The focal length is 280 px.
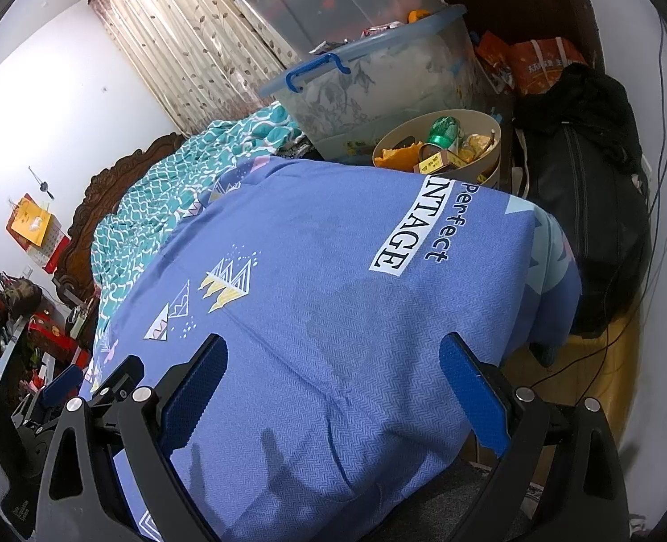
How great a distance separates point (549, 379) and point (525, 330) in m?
0.299

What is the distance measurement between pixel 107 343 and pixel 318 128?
0.803 meters

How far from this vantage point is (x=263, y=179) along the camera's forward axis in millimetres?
558

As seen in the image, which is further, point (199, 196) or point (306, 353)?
point (199, 196)

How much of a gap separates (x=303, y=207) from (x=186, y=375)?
33.8cm

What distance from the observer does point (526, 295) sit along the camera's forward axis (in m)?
0.275

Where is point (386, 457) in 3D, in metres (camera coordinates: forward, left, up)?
(0.149, -0.035, -0.124)

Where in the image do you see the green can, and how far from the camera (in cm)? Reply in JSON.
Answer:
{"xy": [445, 129], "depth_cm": 33.9}

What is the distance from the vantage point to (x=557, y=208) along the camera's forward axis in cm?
41.7

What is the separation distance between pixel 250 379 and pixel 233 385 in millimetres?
23

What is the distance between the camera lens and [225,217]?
21.75 inches

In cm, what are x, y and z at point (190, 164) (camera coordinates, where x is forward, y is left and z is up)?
(176.1, 108.2, 79.9)

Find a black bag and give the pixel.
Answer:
[578,200]

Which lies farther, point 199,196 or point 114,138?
point 114,138

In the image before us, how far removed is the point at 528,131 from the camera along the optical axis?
551mm

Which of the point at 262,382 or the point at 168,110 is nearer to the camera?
the point at 262,382

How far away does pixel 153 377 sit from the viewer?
322 millimetres

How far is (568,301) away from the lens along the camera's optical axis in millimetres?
260

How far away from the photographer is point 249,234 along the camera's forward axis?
1.430 ft
